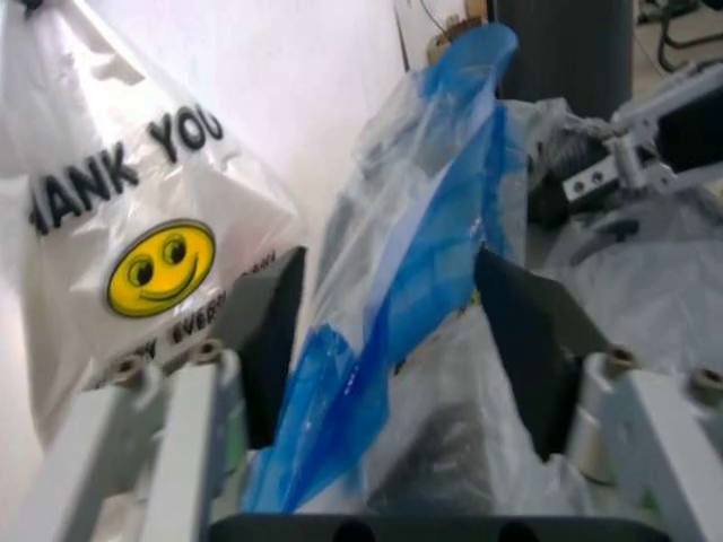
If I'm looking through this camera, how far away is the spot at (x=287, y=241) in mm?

452mm

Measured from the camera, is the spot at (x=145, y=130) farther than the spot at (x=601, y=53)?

No

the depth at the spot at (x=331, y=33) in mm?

551mm

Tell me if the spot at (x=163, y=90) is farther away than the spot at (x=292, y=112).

No

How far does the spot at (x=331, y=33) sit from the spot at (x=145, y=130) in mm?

305mm

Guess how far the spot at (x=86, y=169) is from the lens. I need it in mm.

345mm

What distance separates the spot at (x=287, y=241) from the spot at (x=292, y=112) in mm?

149mm

